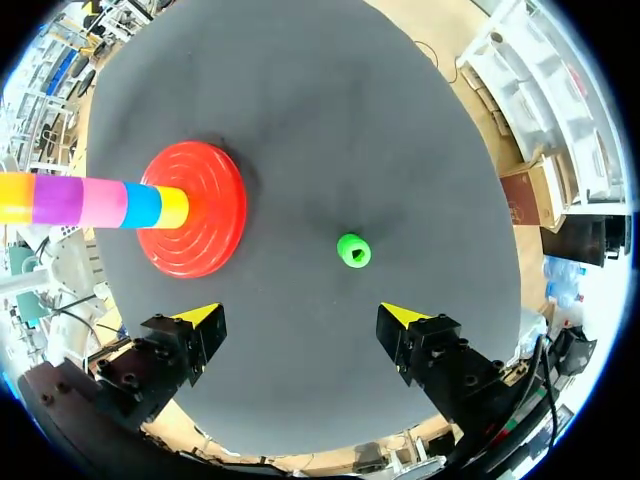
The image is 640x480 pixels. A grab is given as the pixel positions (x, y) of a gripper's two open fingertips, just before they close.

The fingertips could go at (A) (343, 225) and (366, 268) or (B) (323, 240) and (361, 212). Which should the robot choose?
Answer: A

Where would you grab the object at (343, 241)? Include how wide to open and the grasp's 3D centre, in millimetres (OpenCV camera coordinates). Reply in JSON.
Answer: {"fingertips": [[333, 263], [370, 233]], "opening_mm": 46, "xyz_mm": [42, 14, 202]}

